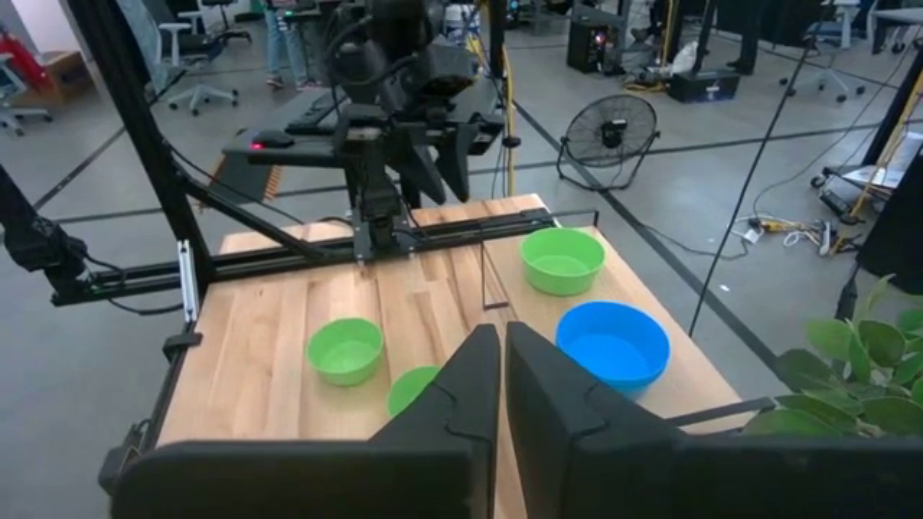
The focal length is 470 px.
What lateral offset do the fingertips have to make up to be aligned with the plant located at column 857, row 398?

Right by 21.2 cm

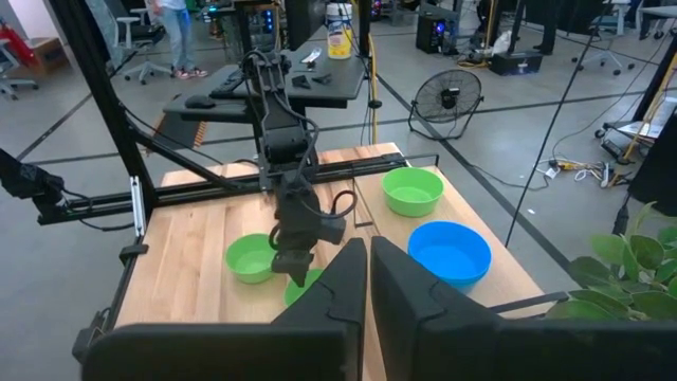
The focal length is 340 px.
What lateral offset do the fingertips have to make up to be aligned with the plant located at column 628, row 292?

Right by 21.3 cm

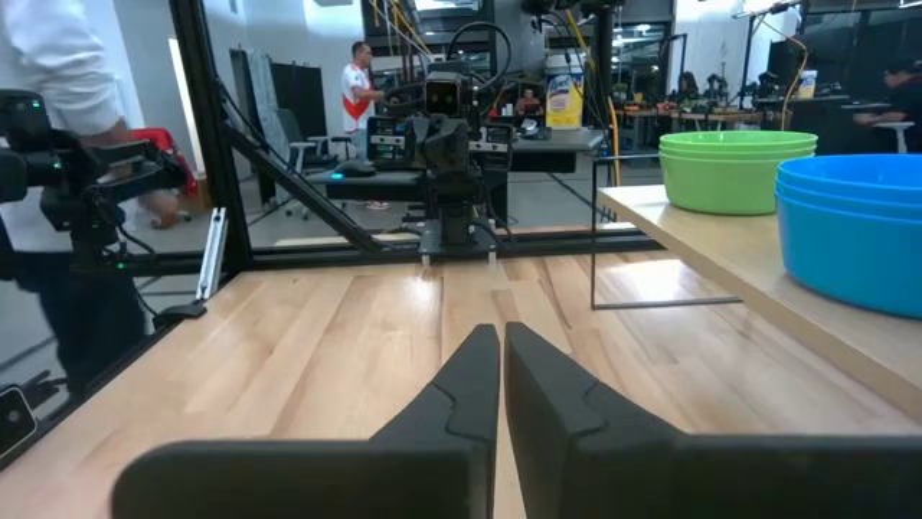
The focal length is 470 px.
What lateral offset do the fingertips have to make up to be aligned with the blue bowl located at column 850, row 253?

Right by 16.8 cm

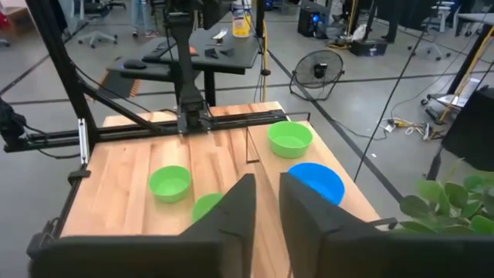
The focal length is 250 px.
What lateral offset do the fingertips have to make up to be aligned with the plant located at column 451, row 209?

Right by 21.1 cm

